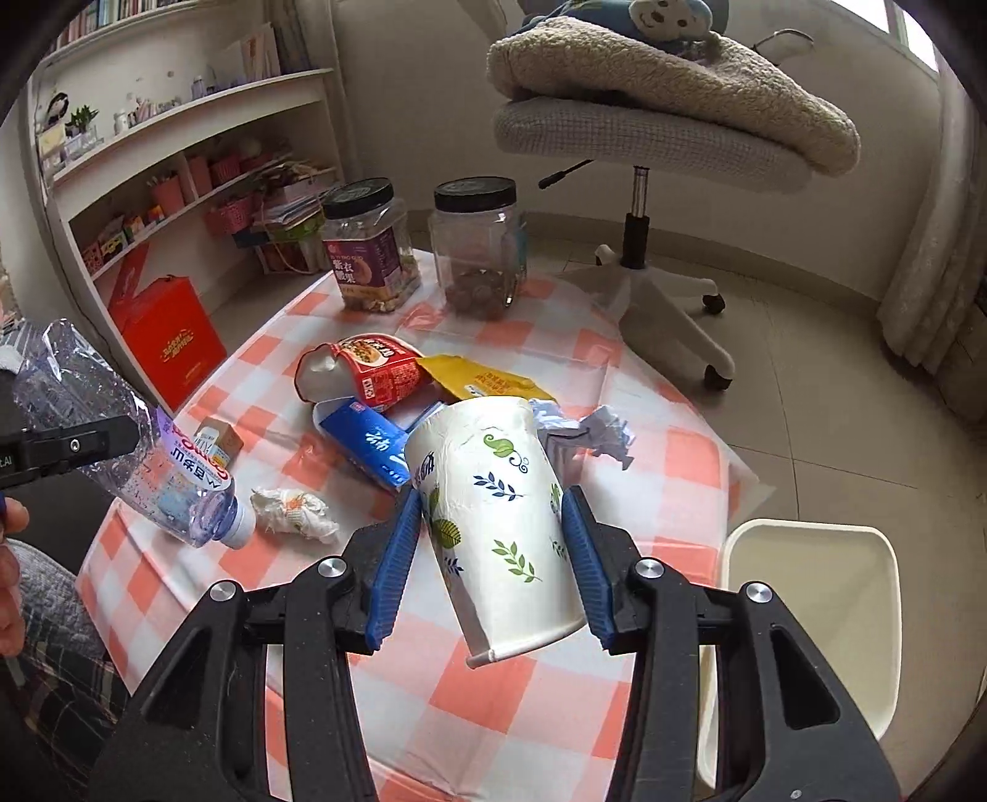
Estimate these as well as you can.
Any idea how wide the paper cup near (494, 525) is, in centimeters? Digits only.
4.1
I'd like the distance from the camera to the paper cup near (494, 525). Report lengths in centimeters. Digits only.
10.1
